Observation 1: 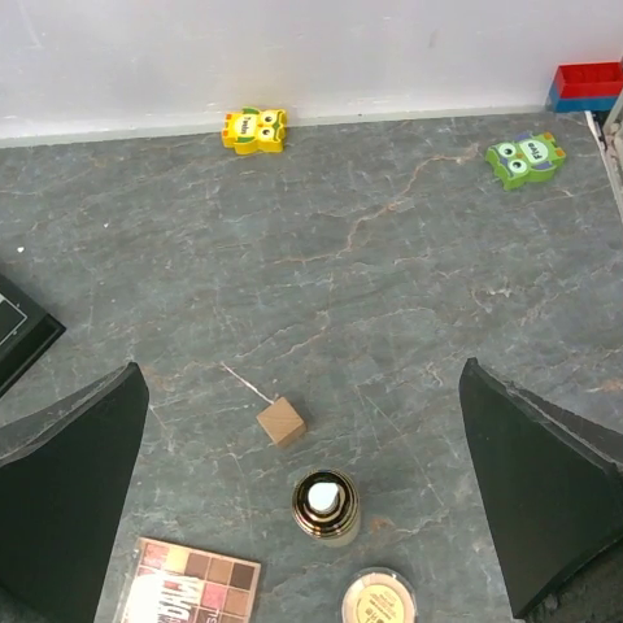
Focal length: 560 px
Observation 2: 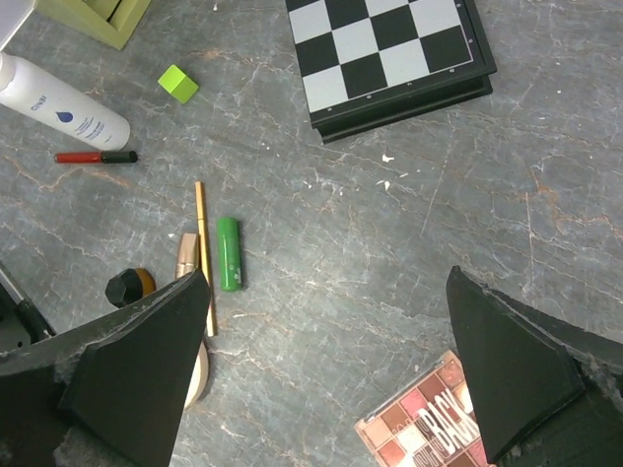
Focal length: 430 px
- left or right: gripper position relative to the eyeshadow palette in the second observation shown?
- Left
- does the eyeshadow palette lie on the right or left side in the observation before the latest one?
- Left
